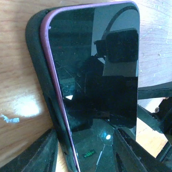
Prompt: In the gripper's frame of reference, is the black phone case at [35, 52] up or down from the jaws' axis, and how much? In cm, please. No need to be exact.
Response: up by 6 cm

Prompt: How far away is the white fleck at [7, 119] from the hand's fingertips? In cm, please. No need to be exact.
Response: 5 cm

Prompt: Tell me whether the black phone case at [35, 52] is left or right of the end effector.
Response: left

